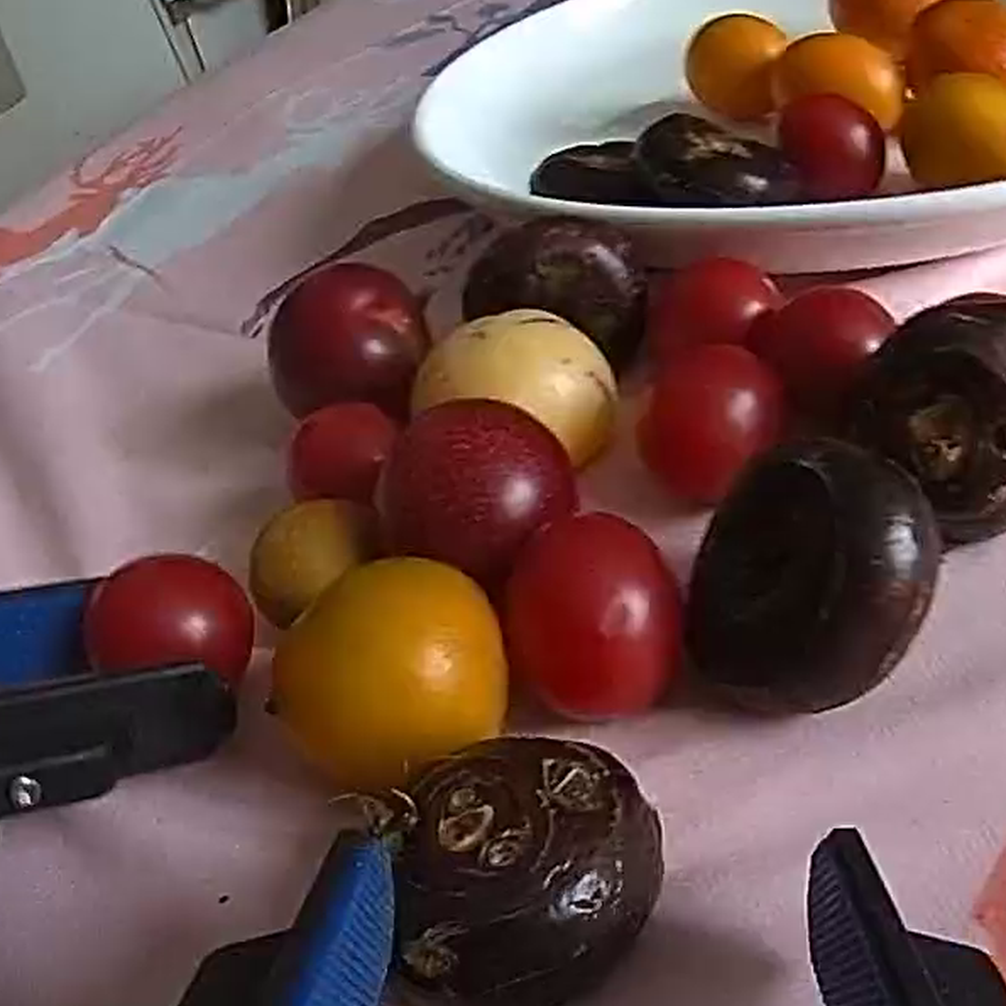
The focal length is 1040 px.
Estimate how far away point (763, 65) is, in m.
0.298
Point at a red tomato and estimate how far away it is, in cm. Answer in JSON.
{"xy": [592, 604], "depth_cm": 15.7}
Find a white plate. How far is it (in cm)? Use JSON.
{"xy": [582, 70], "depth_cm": 36.7}
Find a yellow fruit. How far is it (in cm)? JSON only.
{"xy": [394, 680], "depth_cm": 14.9}
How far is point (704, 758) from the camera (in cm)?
16.1
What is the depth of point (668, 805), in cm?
15.6
